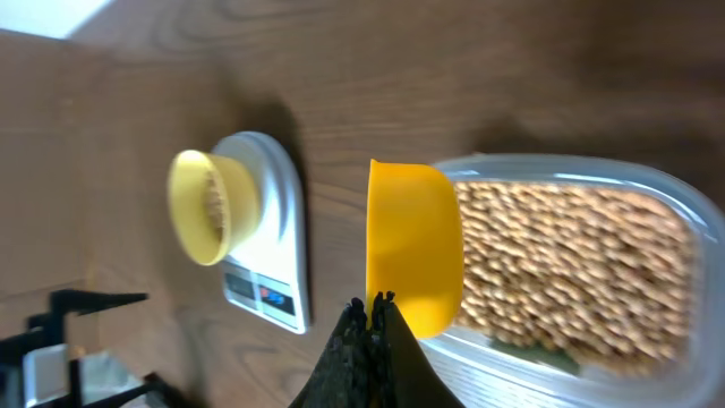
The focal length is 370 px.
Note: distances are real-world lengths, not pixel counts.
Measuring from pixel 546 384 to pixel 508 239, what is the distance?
0.078m

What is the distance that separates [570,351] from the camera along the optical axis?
19.5 cm

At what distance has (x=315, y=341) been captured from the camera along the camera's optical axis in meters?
0.415

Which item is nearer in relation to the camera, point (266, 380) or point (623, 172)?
point (623, 172)

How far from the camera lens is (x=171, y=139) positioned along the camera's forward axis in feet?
1.895

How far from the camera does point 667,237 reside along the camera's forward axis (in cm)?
17.2

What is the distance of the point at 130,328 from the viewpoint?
32.45 inches

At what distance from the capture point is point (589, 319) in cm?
19.4

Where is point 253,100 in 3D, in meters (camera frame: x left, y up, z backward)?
(0.124, 0.119, -0.430)

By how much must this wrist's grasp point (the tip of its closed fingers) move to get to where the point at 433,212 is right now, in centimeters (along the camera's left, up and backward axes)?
(-2.3, 3.2, -2.0)

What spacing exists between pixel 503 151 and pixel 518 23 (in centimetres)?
8.4

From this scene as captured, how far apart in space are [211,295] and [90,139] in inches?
22.04

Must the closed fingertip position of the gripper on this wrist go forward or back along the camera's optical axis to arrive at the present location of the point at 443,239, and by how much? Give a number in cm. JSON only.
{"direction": "forward", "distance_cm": 1.8}

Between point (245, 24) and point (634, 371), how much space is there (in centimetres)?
46.3

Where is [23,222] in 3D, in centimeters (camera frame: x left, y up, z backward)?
(80.6, -5.0, -87.4)

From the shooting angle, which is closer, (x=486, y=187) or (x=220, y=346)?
(x=486, y=187)

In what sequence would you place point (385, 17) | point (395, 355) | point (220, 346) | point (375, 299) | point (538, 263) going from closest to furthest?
point (395, 355) → point (375, 299) → point (538, 263) → point (385, 17) → point (220, 346)

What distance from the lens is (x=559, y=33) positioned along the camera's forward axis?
22.6cm

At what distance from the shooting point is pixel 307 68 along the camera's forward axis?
368 millimetres

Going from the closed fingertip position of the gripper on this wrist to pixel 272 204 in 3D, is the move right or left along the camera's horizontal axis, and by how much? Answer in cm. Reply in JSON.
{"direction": "left", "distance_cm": 8.7}

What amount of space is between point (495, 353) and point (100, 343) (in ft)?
3.832

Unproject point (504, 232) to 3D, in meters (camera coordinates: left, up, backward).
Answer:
(-0.086, -0.018, -0.218)

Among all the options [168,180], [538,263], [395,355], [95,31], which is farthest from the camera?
[95,31]

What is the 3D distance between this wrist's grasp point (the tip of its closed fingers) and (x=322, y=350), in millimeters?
343

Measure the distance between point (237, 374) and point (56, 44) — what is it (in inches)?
36.15

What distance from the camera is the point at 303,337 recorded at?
427 millimetres

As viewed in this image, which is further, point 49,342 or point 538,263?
point 49,342
